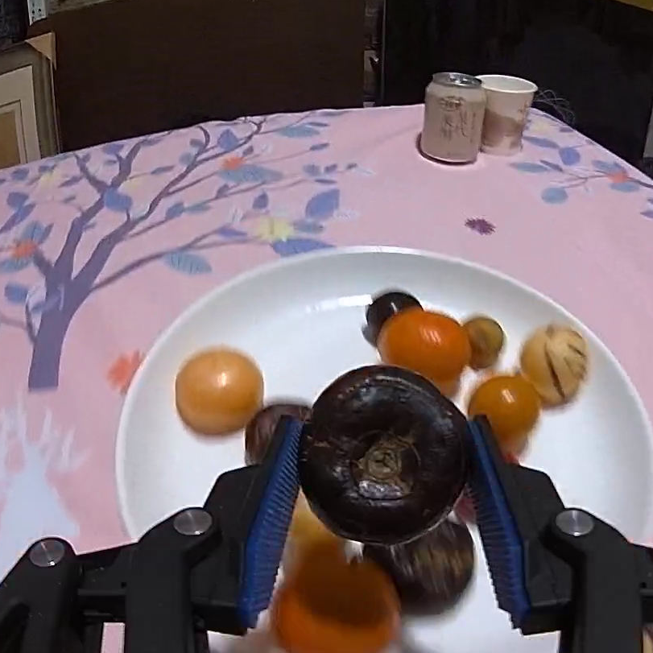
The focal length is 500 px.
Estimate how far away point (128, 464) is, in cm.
18.6
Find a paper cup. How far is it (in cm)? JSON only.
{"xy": [507, 94], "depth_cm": 49.1}
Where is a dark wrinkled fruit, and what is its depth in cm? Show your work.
Location: (382, 444)
Endpoints: (383, 365), (383, 543)
Size in the image = 543 - 365 = 178 px
Actual size ≈ 4.2 cm
Distance from the camera = focal length * actual size / size in the image = 500 * 4.2 / 178 = 11.8 cm
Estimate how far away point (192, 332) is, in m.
0.255
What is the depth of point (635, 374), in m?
0.295
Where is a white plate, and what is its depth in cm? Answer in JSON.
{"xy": [297, 312], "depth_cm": 29.4}
